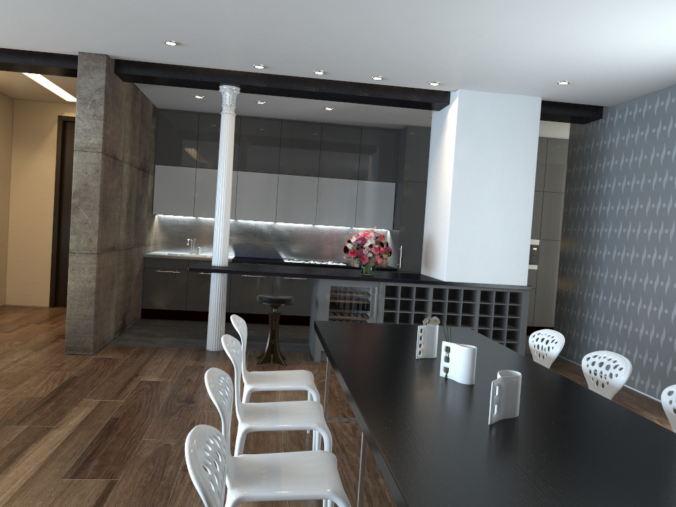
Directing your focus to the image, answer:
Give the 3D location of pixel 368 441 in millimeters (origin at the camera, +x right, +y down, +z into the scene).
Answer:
(106, 665, 2071)

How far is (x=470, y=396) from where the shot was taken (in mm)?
2569

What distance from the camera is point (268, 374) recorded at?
3.87 meters

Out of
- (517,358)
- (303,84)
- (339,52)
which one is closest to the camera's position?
(517,358)

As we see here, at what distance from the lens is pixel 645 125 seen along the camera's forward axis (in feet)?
19.5

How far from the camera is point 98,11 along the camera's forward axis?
15.0ft

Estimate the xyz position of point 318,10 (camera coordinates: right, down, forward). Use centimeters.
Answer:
(-14, -176, 424)

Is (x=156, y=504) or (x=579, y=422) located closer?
(x=579, y=422)

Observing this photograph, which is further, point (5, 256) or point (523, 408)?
point (5, 256)

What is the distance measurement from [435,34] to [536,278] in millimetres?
5226

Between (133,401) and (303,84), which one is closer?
(133,401)

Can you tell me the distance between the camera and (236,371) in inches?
112

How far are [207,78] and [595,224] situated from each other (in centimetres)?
464

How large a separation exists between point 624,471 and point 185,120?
25.6ft

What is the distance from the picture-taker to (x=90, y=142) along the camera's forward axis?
5793 millimetres

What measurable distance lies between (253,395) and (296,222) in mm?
4230

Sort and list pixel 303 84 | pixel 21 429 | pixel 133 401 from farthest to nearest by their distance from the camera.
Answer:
pixel 303 84 → pixel 133 401 → pixel 21 429

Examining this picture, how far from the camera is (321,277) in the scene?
242 inches

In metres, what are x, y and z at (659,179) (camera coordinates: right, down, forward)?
(3.13, -0.72, 5.71)

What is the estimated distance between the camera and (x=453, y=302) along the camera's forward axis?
6660mm

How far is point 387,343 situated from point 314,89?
11.8 ft

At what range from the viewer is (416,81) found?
19.8 feet

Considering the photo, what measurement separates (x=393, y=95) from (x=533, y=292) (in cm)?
407
